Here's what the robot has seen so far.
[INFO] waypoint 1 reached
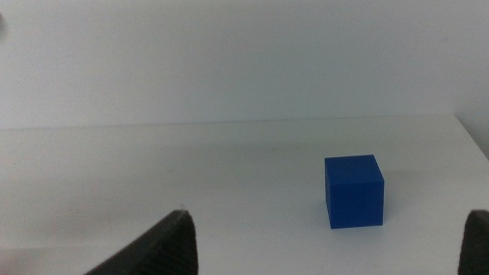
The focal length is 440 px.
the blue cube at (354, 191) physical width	5.2 cm.
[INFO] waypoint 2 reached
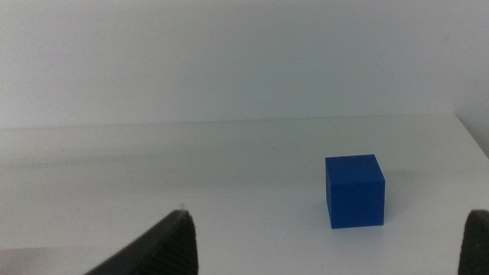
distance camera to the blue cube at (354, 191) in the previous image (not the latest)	39.5 cm.
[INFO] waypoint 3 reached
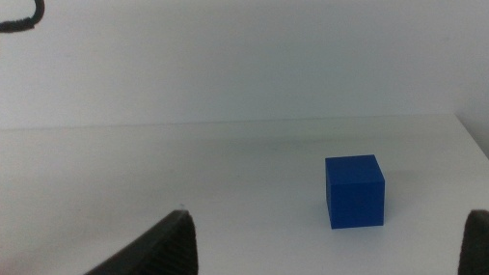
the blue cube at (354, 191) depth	39.5 cm.
